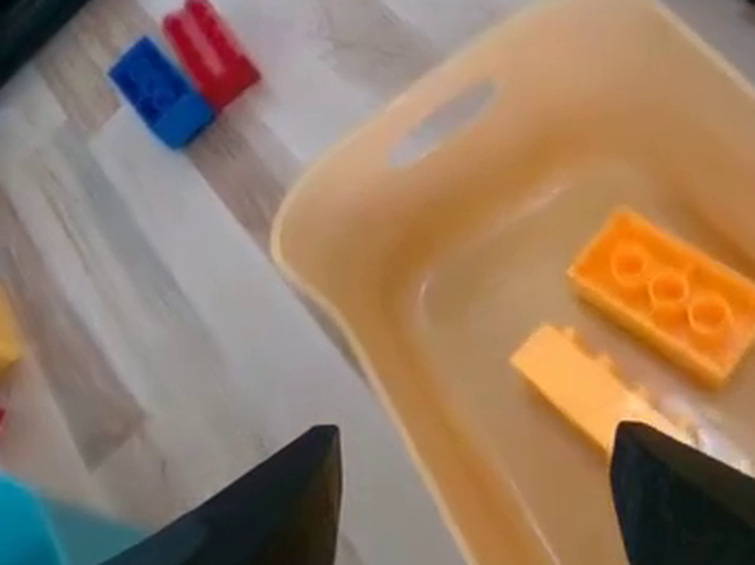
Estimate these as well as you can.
With respect to the teal bin @ (21,553), what is the relative position of the red block @ (212,55) along the camera's left/right, up/down and forward/back axes? (in inches) right: 2.1 in, then up: 9.3 in, then forward: 3.2 in
Compared with the teal bin @ (21,553), is the blue block @ (176,111) on the right or the left in the picture? right
Toward the teal bin @ (21,553), does the blue block @ (176,111) need to move up or down in the image? down
Looking at the gripper camera image, is the red block @ (212,55) narrower than 0.6 in? nope
is the blue block @ (176,111) too wide for a gripper opening of 0.6 in? yep
